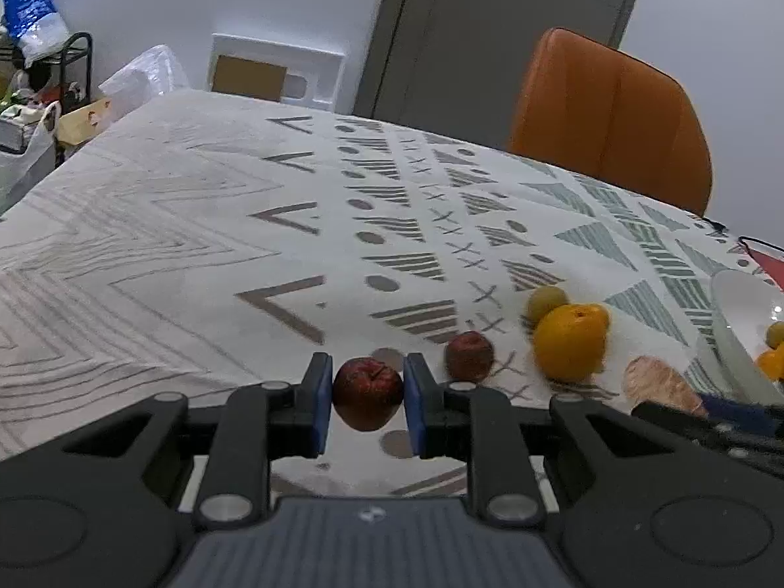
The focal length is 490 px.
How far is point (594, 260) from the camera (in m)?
0.362
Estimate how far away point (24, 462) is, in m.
0.059
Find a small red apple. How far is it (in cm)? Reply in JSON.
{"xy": [367, 392], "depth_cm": 12.9}
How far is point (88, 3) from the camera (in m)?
1.399
